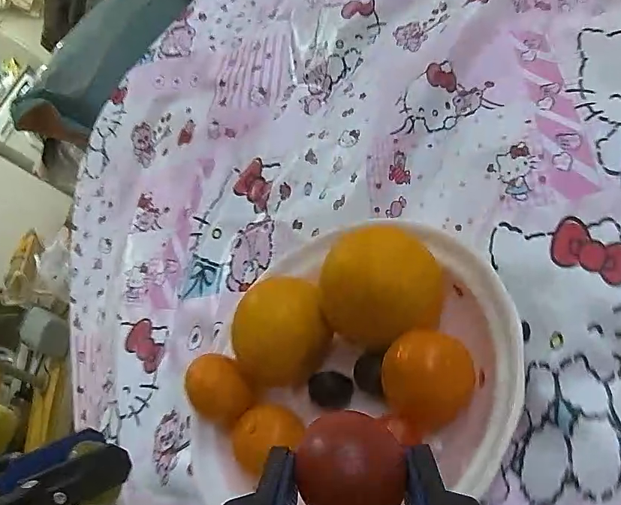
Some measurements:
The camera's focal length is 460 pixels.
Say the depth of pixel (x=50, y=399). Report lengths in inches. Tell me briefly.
Seen from the camera, pixel (x=50, y=399) lies at a depth of 52.2 inches.
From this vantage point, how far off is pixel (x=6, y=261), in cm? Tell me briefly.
The z-distance from the camera to pixel (x=6, y=261) is 207.8 centimeters.
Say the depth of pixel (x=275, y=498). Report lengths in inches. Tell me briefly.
Pixel (x=275, y=498) appears at a camera distance of 3.6 inches.
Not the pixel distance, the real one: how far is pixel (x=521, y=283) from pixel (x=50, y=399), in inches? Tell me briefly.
The real-world distance between pixel (x=521, y=283) and pixel (x=50, y=399) is approximately 61.3 inches.
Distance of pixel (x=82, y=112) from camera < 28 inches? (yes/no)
yes
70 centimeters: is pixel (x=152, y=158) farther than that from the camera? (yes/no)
no
